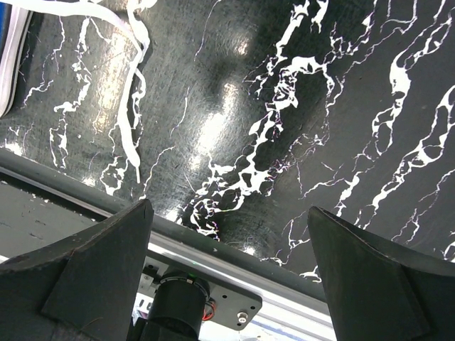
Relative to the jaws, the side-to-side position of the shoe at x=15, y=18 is 169mm left.
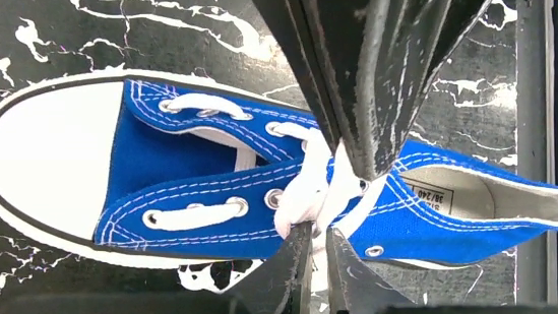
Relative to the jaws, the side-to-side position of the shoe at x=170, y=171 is 62mm left.
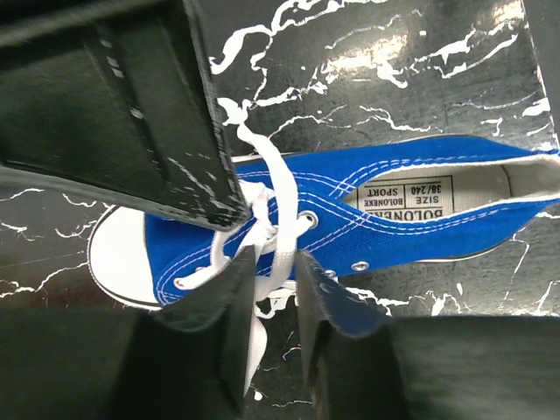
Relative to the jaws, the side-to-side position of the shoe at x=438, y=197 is 85mm right.
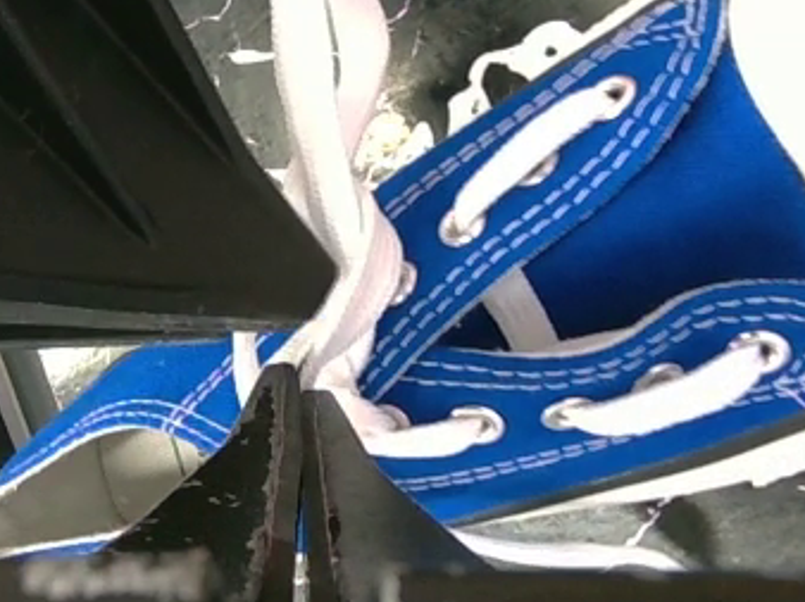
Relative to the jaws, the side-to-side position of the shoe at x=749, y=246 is 73mm right.
